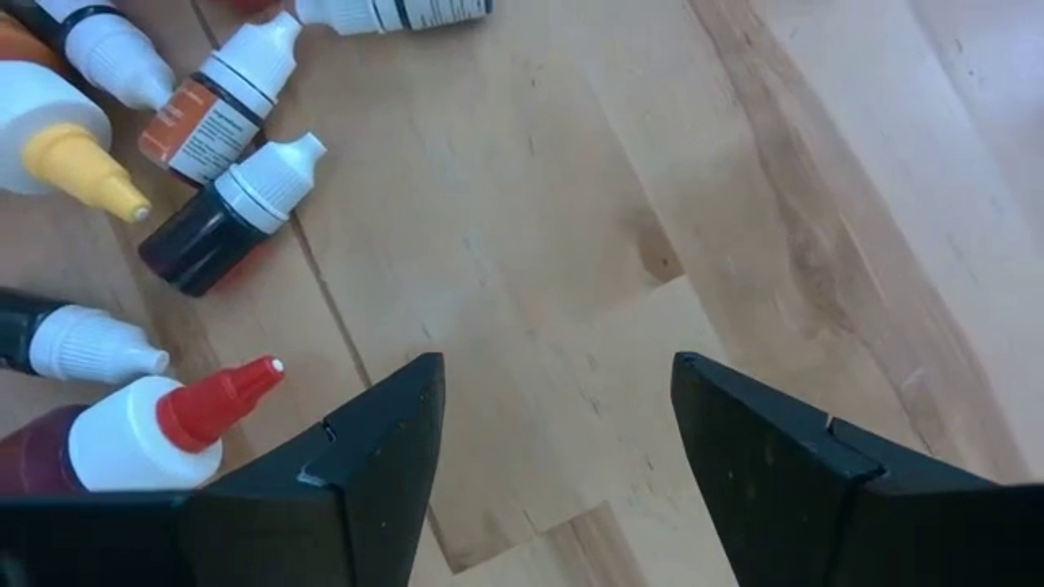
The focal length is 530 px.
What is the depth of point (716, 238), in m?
0.140
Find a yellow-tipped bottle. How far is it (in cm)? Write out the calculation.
Pixel: (67, 160)
Endpoints: (77, 198), (103, 149)
Apparent size = √((103 - 77)² + (198 - 149)²) = 55 px
Actual size ≈ 1.3 cm
Distance from the camera = focal length · actual size / apparent size = 530 · 1.3 / 55 = 12.5 cm
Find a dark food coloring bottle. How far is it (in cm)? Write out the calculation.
Pixel: (234, 214)
Endpoints: (162, 277), (318, 140)
Apparent size = √((318 - 162)² + (277 - 140)²) = 208 px
Actual size ≈ 4.8 cm
Distance from the camera = focal length · actual size / apparent size = 530 · 4.8 / 208 = 12.2 cm
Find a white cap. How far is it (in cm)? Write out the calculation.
Pixel: (88, 348)
Endpoints: (97, 380), (103, 312)
Apparent size = √((103 - 97)² + (380 - 312)²) = 68 px
Actual size ≈ 1.6 cm
Distance from the camera = focal length · actual size / apparent size = 530 · 1.6 / 68 = 12.5 cm
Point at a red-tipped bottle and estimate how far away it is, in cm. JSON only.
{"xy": [136, 442], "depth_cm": 10.9}
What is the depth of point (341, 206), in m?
0.140
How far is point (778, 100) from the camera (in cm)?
14.2
